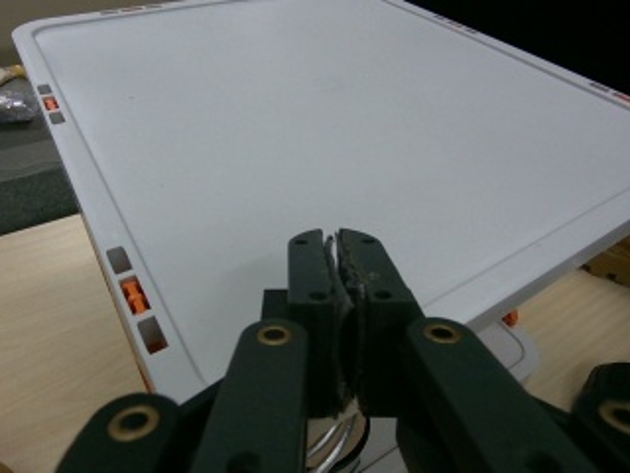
Of the two, the surface at x=569, y=111 and the surface at x=201, y=194, which one is farther back? Use a full sentence. Out of the surface at x=569, y=111 and the surface at x=201, y=194, the one further from the camera is the surface at x=569, y=111.
If you measured from the camera, would the surface at x=10, y=38 or the surface at x=315, y=125 be closer? Use a full sentence. For the surface at x=10, y=38 versus the surface at x=315, y=125, closer to the camera is the surface at x=315, y=125.
Need depth of the surface at x=319, y=375 from the camera. Use a full sentence. From the look of it, the surface at x=319, y=375 is 0.076m from the camera.
How far is the surface at x=455, y=85 from me, looking through this camera? Use a full sentence. Looking through the camera, the surface at x=455, y=85 is about 0.212m away.
What's the depth of the surface at x=404, y=243 in this frame? Use a full sentence. From the look of it, the surface at x=404, y=243 is 0.131m from the camera.
how far is it the surface at x=319, y=375 to the surface at x=201, y=194
Use a full sentence. The vector from the surface at x=319, y=375 to the surface at x=201, y=194 has a length of 0.083m.
Checking: how far is the surface at x=315, y=125 from the surface at x=455, y=85? Use a full sentence. The direct distance between the surface at x=315, y=125 and the surface at x=455, y=85 works out to 0.082m.
